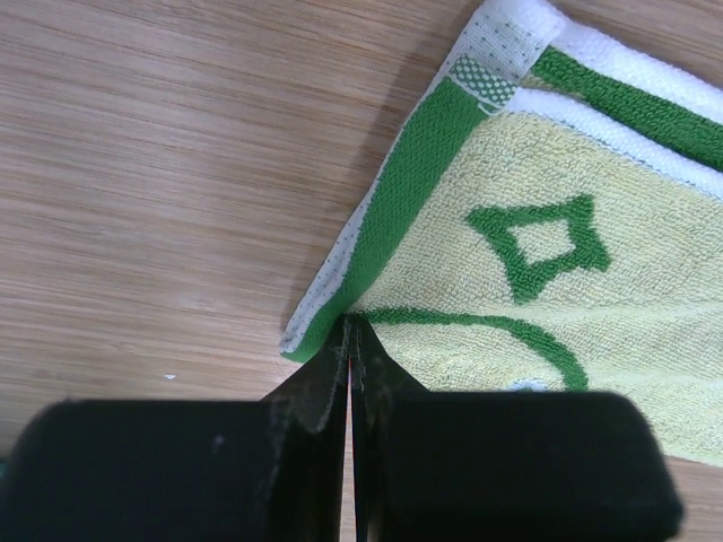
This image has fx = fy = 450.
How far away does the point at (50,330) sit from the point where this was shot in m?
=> 0.149 m
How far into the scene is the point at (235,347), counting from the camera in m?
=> 0.157 m
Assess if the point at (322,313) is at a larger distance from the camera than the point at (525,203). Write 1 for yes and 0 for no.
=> 1
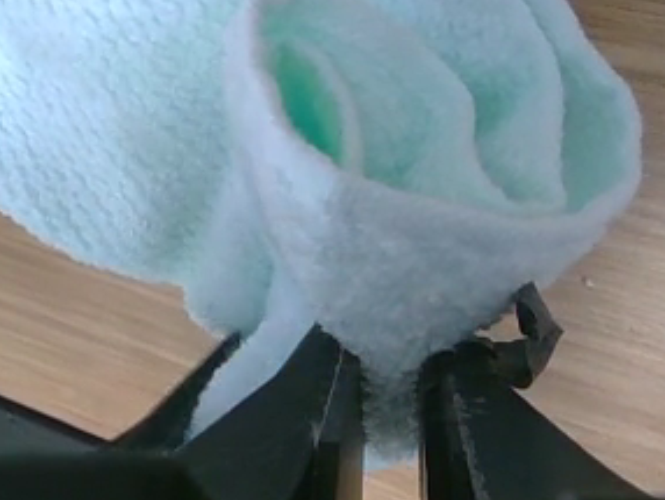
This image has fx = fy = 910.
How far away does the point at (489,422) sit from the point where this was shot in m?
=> 0.093 m
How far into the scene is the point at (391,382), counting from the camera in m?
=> 0.121 m
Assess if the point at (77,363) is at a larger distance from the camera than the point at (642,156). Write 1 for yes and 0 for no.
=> 1
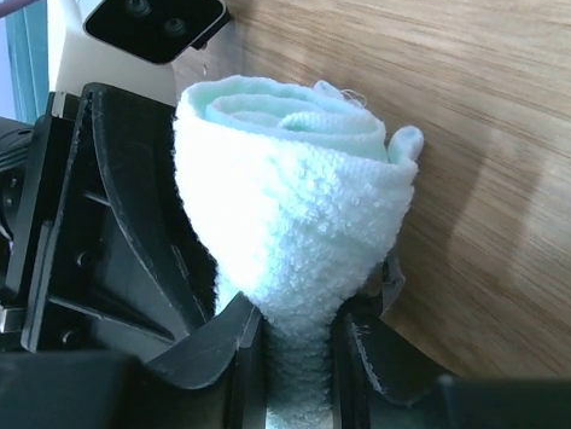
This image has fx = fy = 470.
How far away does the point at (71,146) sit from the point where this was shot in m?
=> 0.167 m
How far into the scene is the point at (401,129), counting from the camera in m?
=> 0.122 m
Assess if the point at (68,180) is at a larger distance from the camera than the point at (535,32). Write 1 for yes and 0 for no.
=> 1
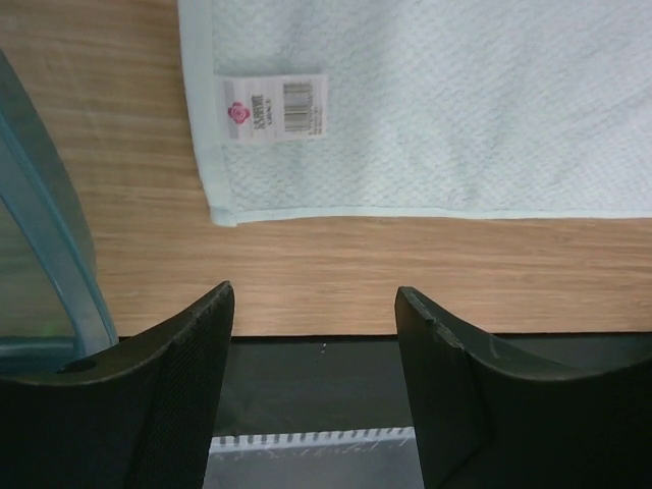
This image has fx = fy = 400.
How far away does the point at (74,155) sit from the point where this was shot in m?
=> 0.181 m
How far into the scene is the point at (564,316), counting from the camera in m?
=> 0.305 m
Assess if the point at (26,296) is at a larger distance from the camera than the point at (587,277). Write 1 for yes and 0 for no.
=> 0
